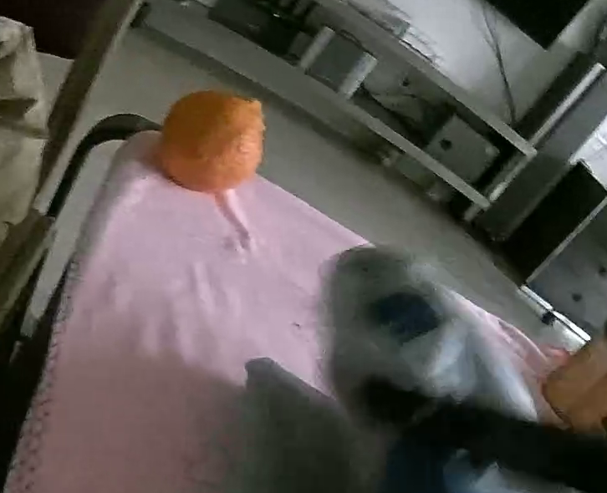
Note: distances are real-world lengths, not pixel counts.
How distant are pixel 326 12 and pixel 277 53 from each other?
25.4 cm

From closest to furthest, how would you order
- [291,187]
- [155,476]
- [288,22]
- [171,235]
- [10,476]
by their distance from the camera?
[10,476], [155,476], [171,235], [291,187], [288,22]

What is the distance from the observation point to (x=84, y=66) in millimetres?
436

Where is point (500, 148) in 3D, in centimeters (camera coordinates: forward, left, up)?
(255.2, -83.1, 44.3)

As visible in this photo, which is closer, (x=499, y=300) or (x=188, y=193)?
(x=188, y=193)

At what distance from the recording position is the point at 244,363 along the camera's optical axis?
418mm

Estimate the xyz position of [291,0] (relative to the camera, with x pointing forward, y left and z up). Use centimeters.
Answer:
(231.5, 3.8, 97.7)

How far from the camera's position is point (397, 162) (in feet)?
8.692

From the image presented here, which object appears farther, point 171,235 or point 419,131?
point 419,131

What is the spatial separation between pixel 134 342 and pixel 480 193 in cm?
234.7

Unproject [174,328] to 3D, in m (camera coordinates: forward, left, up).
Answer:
(0.401, 0.085, -0.053)

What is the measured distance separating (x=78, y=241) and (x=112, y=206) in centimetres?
5.6

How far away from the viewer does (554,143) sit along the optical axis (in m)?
2.486

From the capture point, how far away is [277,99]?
2.478 metres

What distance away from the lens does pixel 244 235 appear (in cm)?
56.4

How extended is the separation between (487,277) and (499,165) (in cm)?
51.4

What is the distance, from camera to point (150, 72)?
1.981 meters

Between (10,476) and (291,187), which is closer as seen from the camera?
(10,476)

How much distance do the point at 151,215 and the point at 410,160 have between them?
7.399 ft

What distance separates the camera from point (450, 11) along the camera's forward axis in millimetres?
2390

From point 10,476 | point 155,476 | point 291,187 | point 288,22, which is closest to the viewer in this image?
point 10,476

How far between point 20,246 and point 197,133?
0.223 m

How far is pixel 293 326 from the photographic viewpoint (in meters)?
0.493
